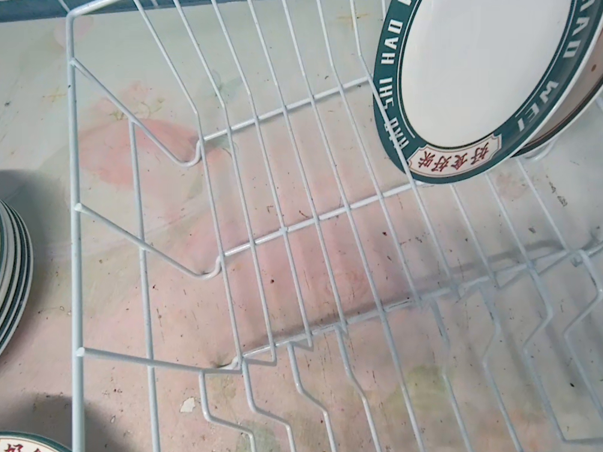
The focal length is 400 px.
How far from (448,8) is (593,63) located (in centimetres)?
12.2

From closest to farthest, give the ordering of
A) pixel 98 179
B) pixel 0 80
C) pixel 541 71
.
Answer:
1. pixel 541 71
2. pixel 98 179
3. pixel 0 80

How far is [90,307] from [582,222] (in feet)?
1.29

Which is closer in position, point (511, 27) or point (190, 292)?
point (511, 27)

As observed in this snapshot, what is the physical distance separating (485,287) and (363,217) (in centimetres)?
10.6

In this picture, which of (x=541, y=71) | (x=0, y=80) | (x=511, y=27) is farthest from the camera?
(x=0, y=80)

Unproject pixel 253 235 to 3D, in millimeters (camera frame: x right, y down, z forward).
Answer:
(-39, 10, 346)

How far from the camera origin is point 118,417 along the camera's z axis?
0.30m

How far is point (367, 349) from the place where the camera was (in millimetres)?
280

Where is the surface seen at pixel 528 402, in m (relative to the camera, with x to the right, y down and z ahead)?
(0.146, 0.106, 0.239)

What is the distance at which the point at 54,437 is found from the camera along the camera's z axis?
0.992 feet

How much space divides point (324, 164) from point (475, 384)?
0.21 metres

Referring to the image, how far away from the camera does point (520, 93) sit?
0.25 m

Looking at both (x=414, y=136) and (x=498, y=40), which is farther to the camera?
(x=414, y=136)

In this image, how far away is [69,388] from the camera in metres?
0.32

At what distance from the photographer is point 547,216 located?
0.959 ft

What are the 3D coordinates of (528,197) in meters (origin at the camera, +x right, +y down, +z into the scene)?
(0.174, -0.019, 0.306)

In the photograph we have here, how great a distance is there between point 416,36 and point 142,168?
267 millimetres

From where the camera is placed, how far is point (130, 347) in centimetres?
32.3

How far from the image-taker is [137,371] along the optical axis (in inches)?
12.29

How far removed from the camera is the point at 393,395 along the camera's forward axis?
0.26 meters

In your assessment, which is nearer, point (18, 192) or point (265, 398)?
point (265, 398)

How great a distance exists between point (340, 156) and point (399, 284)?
123 mm
